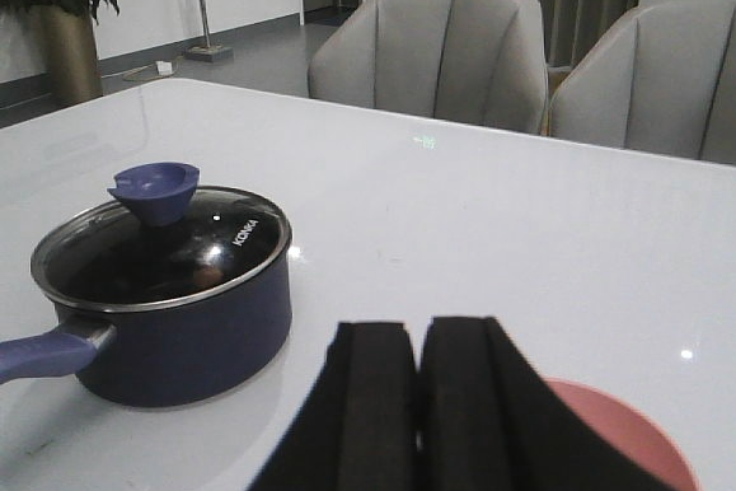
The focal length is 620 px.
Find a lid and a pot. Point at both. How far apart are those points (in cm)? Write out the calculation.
Lid: at (111, 262), depth ≈ 41.3 cm
Pot: at (165, 280), depth ≈ 39.7 cm
Gap in the image plane ≈ 4.2 cm
Depth gap = 41.3 − 39.7 = 1.6 cm
Total distance = √(gap in the image plane² + depth gap²) = √(4.2² + 1.6²) = 4.5 cm
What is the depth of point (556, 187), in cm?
74.9
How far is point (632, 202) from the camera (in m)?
0.711
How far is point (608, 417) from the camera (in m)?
0.376
